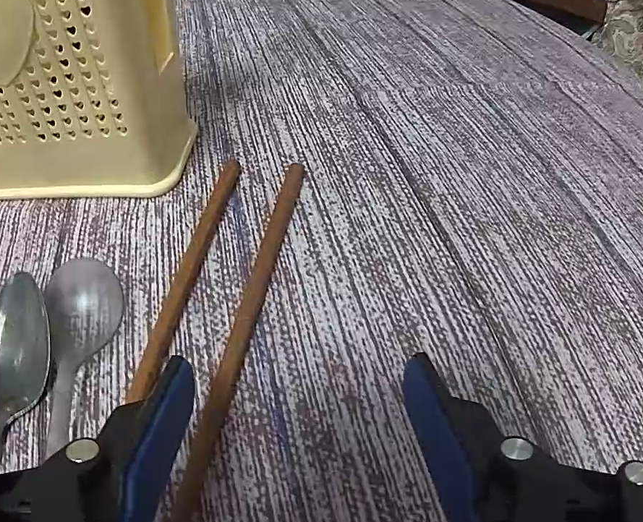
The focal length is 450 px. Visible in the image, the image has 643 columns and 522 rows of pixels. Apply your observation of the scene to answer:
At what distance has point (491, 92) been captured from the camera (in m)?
0.26

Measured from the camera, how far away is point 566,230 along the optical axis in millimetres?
188

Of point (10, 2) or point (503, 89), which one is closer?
point (10, 2)

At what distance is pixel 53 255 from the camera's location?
0.572 feet

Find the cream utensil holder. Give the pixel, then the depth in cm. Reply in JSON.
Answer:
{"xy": [35, 63], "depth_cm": 13.9}

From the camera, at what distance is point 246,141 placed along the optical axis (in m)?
0.23

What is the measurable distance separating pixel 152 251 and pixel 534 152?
205mm

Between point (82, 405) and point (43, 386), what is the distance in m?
0.02

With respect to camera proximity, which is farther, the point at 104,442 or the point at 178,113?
the point at 178,113

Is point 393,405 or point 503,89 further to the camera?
point 503,89

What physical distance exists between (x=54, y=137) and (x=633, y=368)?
26.7 centimetres

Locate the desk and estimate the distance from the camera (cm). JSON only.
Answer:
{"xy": [440, 142], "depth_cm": 22.6}

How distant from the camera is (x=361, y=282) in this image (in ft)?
0.55

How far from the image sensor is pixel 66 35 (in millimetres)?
131

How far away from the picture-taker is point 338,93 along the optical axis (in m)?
0.26

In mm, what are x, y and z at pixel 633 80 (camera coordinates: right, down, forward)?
(283, -158, 303)

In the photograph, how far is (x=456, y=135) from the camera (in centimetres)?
23.2

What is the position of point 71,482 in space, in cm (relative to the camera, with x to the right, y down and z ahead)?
(-4.3, 3.9, 6.2)

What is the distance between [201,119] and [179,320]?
13.3 centimetres
